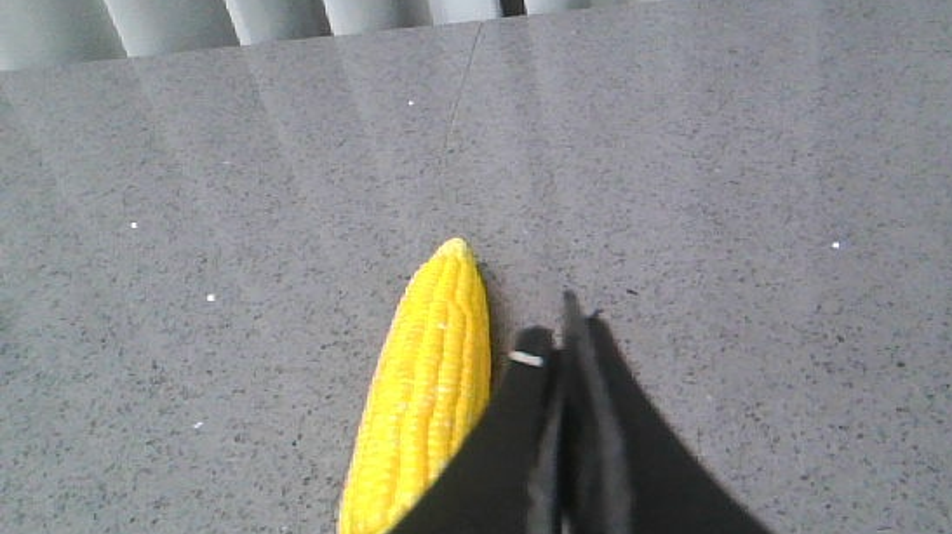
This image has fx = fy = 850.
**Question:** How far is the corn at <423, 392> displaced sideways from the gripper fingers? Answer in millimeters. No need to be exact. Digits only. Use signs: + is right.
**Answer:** -53

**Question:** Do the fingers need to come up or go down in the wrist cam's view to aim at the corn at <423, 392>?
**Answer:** down

